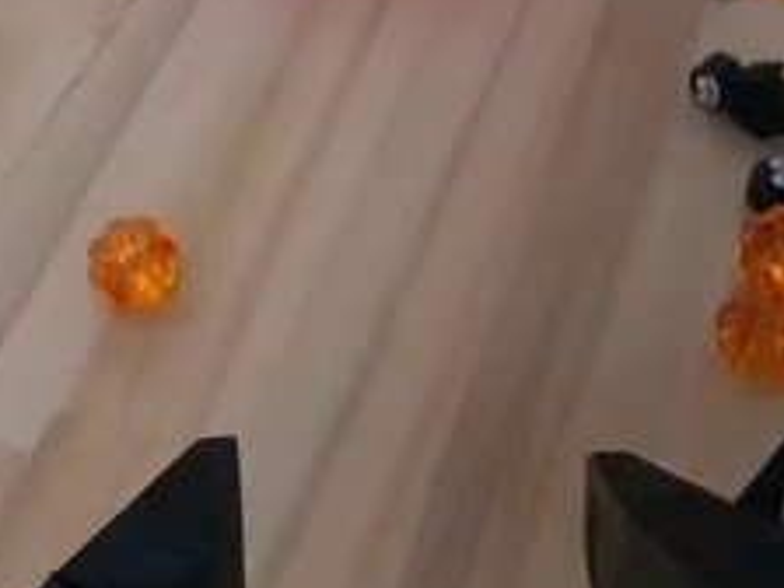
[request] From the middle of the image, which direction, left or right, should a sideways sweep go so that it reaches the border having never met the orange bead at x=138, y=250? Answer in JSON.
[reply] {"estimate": "right"}
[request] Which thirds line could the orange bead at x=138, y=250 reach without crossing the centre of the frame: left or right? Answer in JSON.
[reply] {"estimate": "left"}
